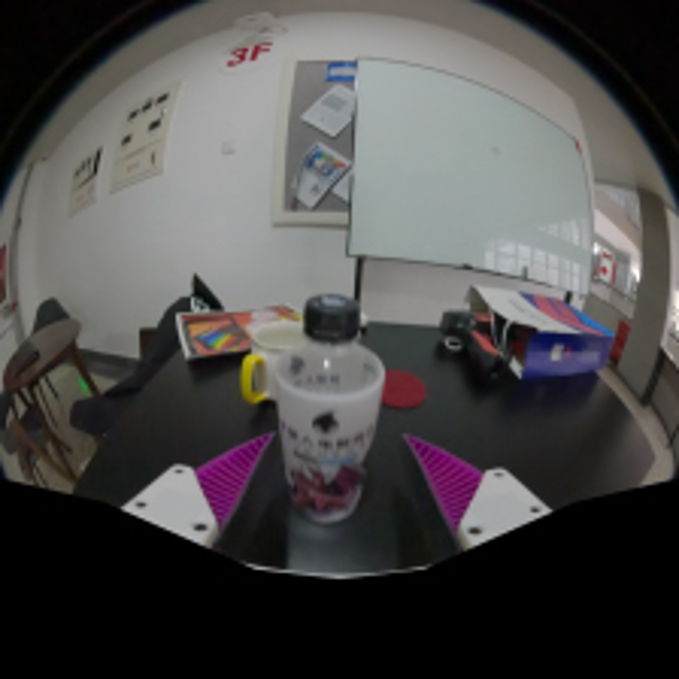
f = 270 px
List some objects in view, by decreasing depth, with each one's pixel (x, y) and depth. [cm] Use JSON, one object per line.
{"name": "black handheld device", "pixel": [474, 331], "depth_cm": 48.3}
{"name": "red round coaster", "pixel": [404, 389], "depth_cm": 38.2}
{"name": "white cup", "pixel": [271, 341], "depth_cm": 35.6}
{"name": "white cup", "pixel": [328, 398], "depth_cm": 12.8}

